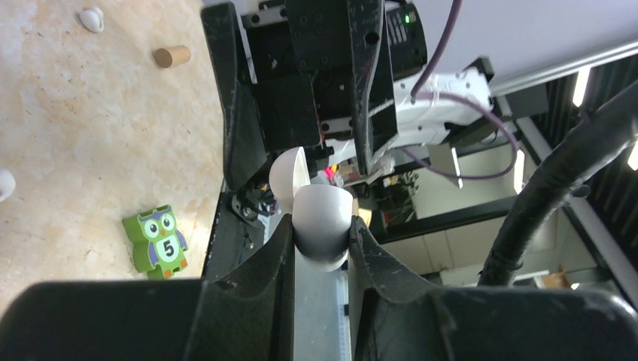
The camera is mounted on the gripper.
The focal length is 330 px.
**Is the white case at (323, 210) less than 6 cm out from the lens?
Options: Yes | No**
No

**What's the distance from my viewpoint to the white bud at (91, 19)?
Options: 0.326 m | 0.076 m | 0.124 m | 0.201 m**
0.326 m

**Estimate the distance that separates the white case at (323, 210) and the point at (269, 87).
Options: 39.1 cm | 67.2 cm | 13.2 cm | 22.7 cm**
13.2 cm

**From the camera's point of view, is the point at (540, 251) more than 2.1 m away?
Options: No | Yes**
Yes

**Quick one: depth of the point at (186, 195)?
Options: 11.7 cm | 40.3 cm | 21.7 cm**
40.3 cm

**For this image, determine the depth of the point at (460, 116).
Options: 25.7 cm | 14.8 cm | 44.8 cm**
44.8 cm

